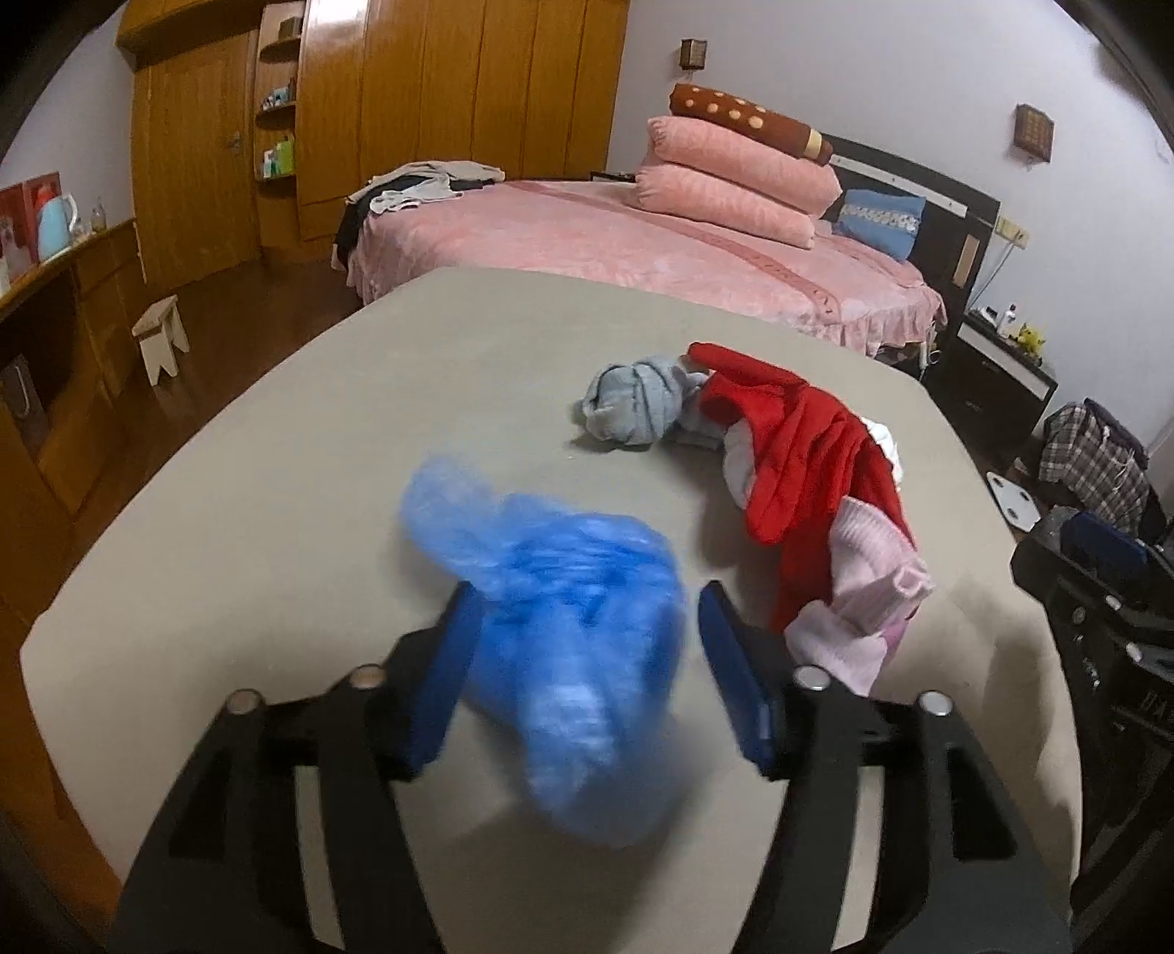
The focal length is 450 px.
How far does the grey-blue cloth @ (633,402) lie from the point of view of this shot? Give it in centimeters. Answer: About 22.2 centimeters from the camera.
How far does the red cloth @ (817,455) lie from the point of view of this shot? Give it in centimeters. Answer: About 16.8 centimeters from the camera.
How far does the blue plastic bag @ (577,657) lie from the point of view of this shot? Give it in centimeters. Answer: About 11.1 centimeters from the camera.
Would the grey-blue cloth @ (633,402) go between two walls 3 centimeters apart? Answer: Nope.
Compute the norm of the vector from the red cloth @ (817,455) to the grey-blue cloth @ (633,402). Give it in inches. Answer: Best guess: 3.7 inches.
